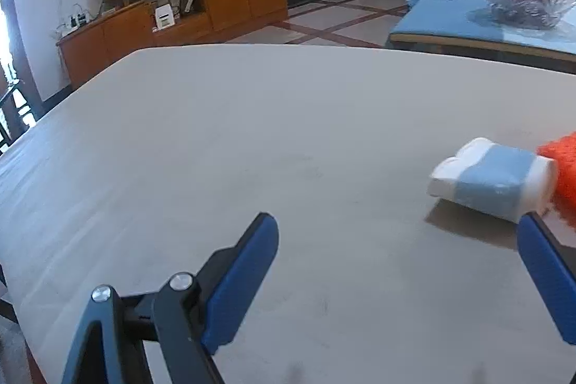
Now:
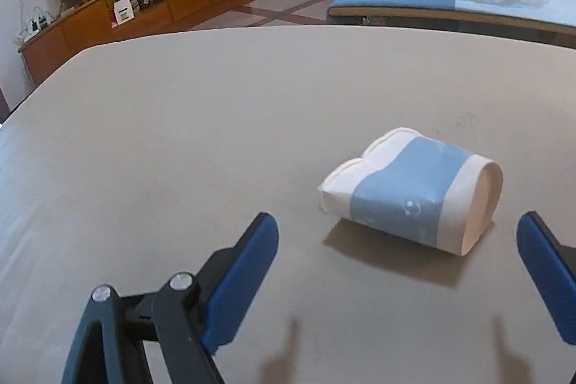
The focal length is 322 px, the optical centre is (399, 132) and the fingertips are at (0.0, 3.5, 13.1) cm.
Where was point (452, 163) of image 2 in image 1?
[524, 161]
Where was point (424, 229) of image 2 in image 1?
[509, 204]
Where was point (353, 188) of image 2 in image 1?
[456, 176]
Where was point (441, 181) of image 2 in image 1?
[519, 172]
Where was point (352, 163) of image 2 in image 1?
[450, 160]
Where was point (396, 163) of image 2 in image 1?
[483, 161]
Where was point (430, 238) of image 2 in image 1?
[511, 213]
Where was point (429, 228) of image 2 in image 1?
[512, 203]
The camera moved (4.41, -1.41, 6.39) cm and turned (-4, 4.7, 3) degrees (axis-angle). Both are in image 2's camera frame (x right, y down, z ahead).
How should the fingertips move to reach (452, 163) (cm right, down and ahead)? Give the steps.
Match in image 1: (524, 161)
Lens distortion: too large to triangulate
Depth by eye: about 15.3 cm
Right of the camera = (x - centre x) * depth / focal length = (452 - 399) * 15.3 / 322 = 2.5 cm
Down from the camera = (y - centre y) * depth / focal length = (163 - 132) * 15.3 / 322 = 1.5 cm
From the fingertips = (right, down, depth) - fingertips = (2.5, 1.5, 15.3) - (0.0, 3.5, 13.1) = (2.5, -2.0, 2.2) cm
Between the fingers? no
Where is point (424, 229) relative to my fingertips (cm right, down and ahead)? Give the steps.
Match in image 1: (509, 204)
Lens distortion: too large to triangulate
Depth by eye: about 13.9 cm
Right of the camera: about 1.1 cm
Down from the camera: about 4.4 cm
From the fingertips = (right, down, depth) - fingertips = (1.1, 4.4, 13.9) - (0.0, 3.5, 13.1) = (1.1, 0.9, 0.8) cm
Between the fingers? maybe
